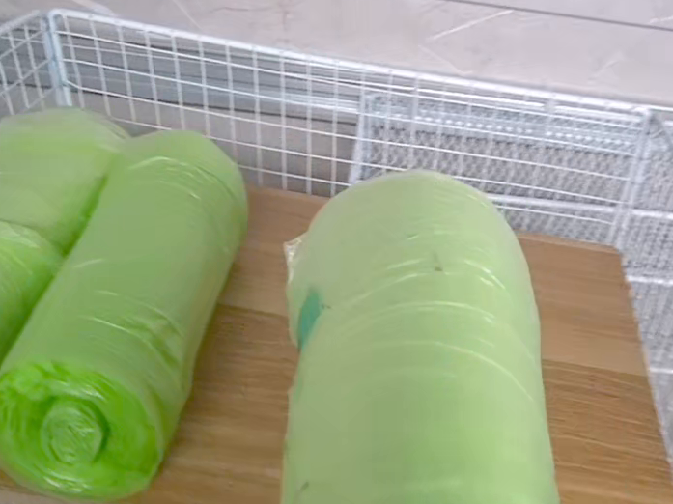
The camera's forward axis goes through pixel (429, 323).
Input: What would the coordinates of the lime green roll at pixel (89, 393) be in the camera's reference frame (x right, y down, z forward), in m?
Output: (-0.089, 0.021, 0.168)
